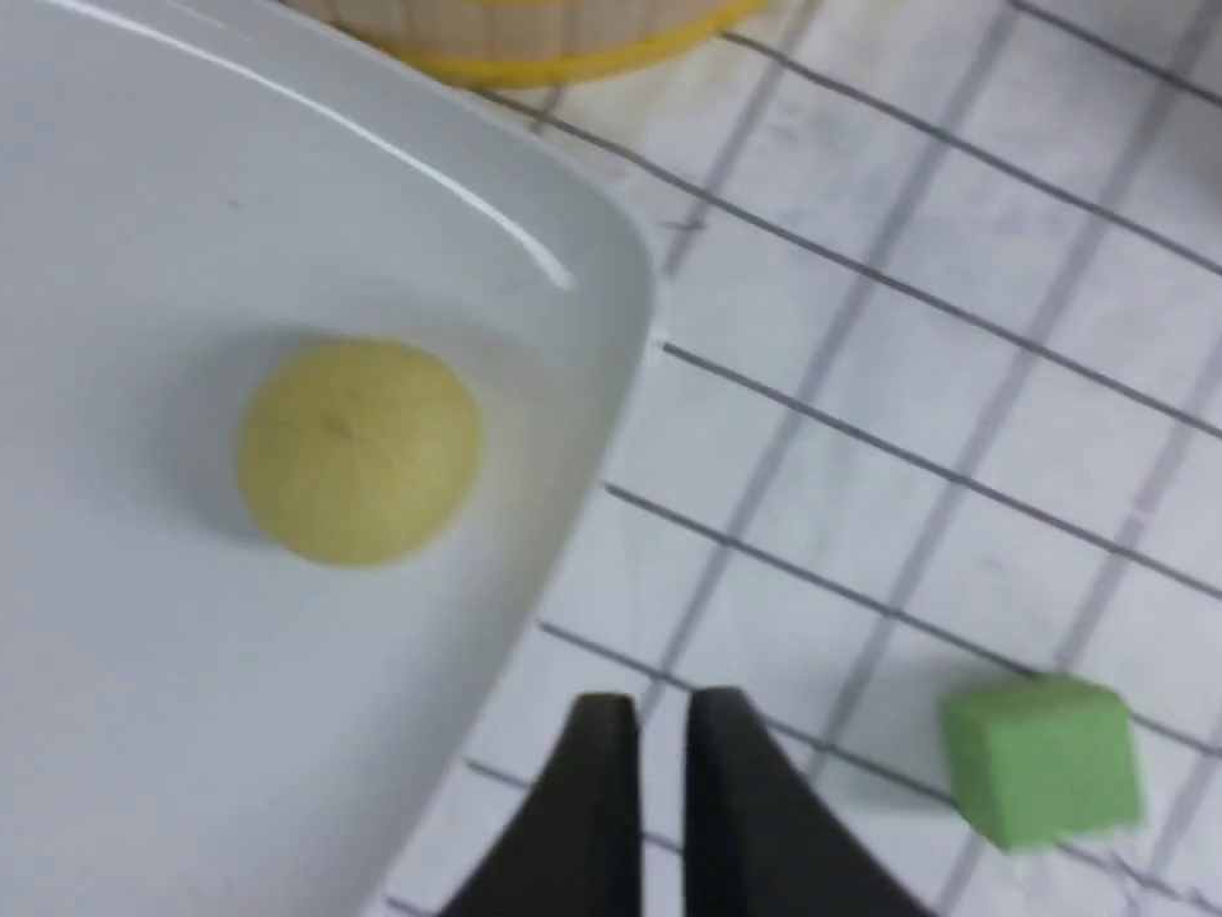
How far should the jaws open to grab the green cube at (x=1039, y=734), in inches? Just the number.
1.8
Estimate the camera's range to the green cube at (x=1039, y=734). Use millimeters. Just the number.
270
